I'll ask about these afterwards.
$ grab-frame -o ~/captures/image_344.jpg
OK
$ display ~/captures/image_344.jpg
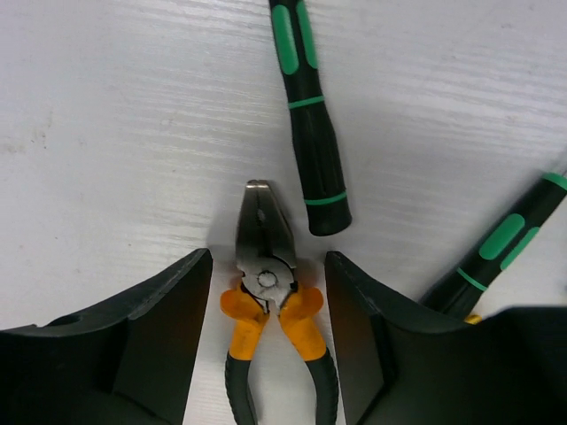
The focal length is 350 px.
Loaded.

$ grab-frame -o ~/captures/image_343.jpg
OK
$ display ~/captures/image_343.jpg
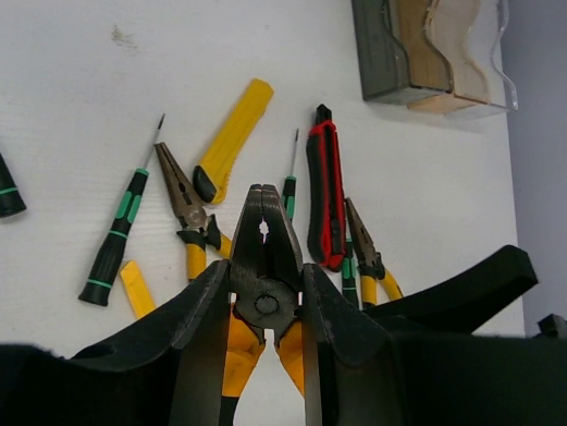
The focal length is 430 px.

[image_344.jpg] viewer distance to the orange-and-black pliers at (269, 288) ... 14.6 cm.
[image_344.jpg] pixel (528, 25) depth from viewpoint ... 11.4 cm.
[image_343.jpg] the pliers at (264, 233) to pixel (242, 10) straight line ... 30.8 cm.
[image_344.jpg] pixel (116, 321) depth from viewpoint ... 7.1 cm.
